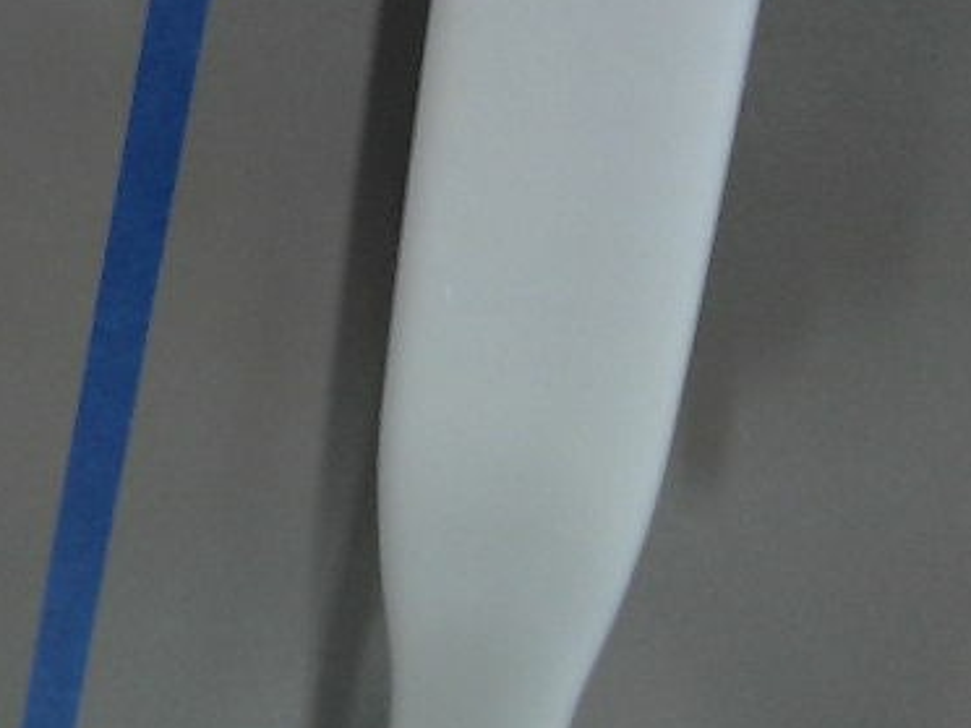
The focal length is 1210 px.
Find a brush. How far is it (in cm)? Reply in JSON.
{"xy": [599, 157], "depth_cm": 15.8}
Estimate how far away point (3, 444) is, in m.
0.219
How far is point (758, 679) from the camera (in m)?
0.218
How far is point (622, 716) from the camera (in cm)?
22.1
